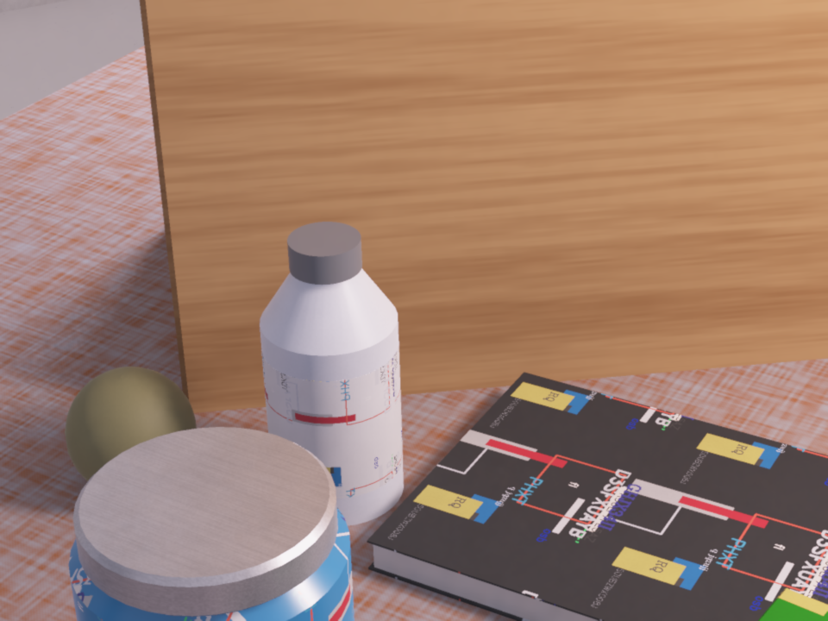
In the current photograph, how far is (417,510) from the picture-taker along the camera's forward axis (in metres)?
0.723

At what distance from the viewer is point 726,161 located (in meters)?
0.784

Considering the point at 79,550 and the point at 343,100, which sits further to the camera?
the point at 343,100

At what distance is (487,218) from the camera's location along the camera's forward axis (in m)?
0.784

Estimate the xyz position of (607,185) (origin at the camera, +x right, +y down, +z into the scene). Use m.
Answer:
(0.088, -0.057, 0.783)

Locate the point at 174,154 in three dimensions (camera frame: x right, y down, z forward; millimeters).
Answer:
(-104, -68, 750)

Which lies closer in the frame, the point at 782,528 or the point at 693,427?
the point at 782,528

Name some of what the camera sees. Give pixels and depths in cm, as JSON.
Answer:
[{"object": "bottle", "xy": [336, 368], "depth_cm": 69.9}, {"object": "ball", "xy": [122, 415], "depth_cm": 72.8}]

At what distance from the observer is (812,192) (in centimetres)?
79.7

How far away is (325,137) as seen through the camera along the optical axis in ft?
2.474

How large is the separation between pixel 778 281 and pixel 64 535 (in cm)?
35.0

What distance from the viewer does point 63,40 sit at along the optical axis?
3755 millimetres

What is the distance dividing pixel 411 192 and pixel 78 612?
11.56 inches

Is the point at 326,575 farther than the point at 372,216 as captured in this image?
No

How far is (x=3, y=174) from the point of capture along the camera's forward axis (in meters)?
1.048

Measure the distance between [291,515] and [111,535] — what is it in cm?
5.5

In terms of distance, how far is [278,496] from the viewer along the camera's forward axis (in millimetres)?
544

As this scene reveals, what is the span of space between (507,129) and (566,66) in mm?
38
